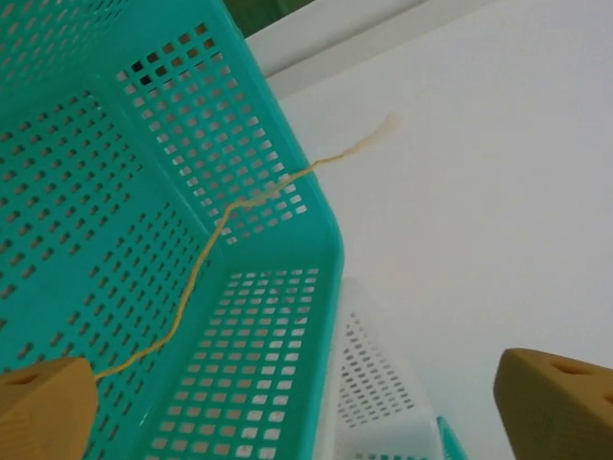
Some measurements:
the surface at (256, 115) or the surface at (382, 109) in front ... The surface at (256, 115).
the surface at (207, 62) or the white wall seen at (508, 199) in front ... The surface at (207, 62).
the surface at (458, 198) or the surface at (287, 205) in front ... The surface at (287, 205).
the surface at (302, 88) depth ... 0.395 m.
real distance the white wall seen at (508, 199) to the surface at (382, 109) ... 0.153 m.
camera depth of the surface at (563, 143) ... 0.381 m.
